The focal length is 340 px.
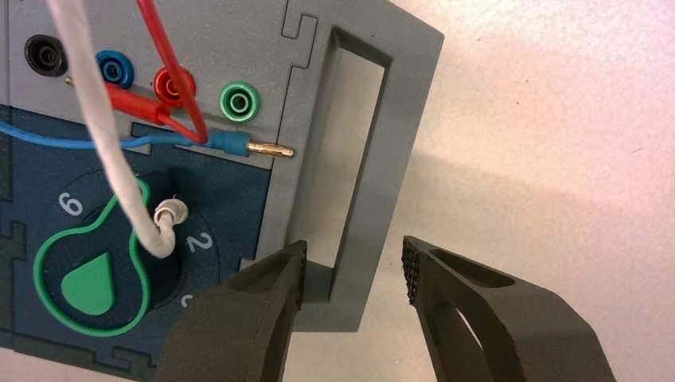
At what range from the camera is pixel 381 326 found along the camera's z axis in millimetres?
234

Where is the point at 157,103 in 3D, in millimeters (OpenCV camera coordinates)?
(-61, -29, 115)

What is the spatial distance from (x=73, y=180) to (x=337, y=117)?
130mm

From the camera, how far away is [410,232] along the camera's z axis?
0.21m

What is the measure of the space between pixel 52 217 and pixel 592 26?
27.2 centimetres

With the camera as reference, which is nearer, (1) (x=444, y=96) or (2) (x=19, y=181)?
(2) (x=19, y=181)

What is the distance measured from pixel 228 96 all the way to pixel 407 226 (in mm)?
139

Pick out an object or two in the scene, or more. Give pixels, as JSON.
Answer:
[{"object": "white wire", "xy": [103, 119]}]

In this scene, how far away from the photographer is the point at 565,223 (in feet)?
0.68

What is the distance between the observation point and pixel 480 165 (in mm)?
202

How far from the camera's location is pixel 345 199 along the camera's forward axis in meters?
0.21

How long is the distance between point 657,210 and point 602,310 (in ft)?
0.24

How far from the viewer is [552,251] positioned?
0.21 meters

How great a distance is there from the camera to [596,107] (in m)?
0.19

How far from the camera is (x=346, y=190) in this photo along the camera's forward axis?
21.0 cm

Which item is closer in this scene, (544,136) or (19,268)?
(19,268)

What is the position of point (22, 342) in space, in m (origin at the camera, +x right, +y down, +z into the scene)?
(-0.136, 0.067, 0.146)

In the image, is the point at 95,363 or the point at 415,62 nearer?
the point at 415,62
